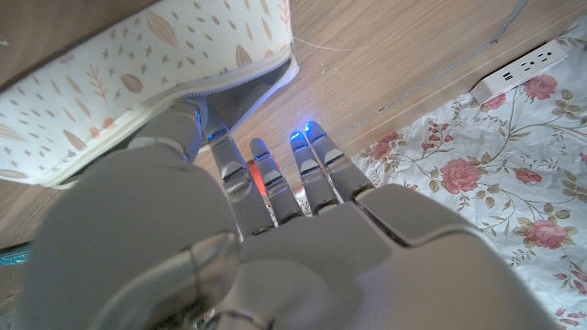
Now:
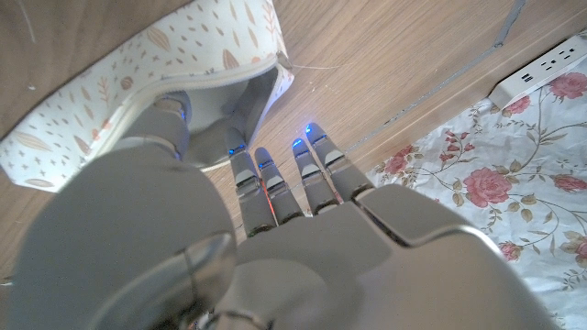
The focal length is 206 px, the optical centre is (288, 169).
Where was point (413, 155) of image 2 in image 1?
[397, 142]
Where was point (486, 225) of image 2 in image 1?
[455, 211]
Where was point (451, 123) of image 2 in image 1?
[435, 113]
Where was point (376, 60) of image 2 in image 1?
[388, 45]
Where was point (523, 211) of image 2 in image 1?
[487, 199]
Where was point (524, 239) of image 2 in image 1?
[485, 223]
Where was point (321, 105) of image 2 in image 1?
[326, 89]
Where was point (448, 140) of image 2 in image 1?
[430, 130]
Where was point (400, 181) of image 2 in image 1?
[383, 167]
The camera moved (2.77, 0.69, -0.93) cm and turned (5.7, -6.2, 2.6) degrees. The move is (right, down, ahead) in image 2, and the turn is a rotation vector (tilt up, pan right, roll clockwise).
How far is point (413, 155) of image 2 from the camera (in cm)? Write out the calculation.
In image 1: (397, 142)
Lens distortion: small
With the camera's turn undone = (397, 142) rotated by (-5.7, 6.2, -2.6) degrees = (425, 156)
Shift in x = 425 - 413 = 12 px
Pixels from centre = 425 - 288 = 137 px
Depth = (focal length * move right - pixels from centre * move ahead) / shift = (206 * 2.77 - 137 * (-0.93)) / 12 = (570.62 - (-127.41)) / 12 = 698.03 / 12 = 58.2 cm
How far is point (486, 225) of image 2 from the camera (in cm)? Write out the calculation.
In image 1: (455, 211)
Lens distortion: small
With the camera's turn undone = (455, 211) rotated by (-5.7, 6.2, -2.6) degrees = (503, 229)
Shift in x = 503 - 486 = 17 px
Pixels from centre = 503 - 288 = 215 px
Depth = (focal length * move right - pixels from centre * move ahead) / shift = (206 * 2.77 - 215 * (-0.93)) / 17 = (570.62 - (-199.95)) / 17 = 770.57 / 17 = 45.3 cm
